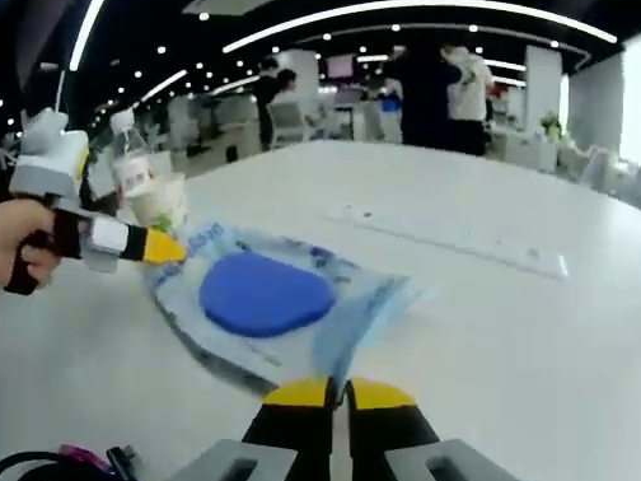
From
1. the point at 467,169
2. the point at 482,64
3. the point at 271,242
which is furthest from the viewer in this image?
the point at 482,64

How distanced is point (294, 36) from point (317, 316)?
5601mm

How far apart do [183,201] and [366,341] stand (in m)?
0.227

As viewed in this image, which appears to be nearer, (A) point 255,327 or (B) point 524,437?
(B) point 524,437

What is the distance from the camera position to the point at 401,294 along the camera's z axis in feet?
0.537

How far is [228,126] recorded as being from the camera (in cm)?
455.5

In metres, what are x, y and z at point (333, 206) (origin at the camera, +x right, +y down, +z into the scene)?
(0.017, -0.044, 0.345)

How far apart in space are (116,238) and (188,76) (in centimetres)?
569.4

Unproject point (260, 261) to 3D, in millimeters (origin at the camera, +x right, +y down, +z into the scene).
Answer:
(-49, 17, 216)

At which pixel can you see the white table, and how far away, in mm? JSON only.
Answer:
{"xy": [537, 342], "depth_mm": 124}

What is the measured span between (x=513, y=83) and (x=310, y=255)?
6.202 m

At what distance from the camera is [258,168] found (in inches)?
23.95

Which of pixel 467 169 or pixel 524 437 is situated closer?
pixel 524 437

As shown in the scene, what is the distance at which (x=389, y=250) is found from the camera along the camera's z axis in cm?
24.2

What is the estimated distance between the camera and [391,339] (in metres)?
0.151

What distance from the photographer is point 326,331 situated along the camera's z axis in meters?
0.152

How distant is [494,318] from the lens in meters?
0.151

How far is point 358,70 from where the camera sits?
281.3 centimetres
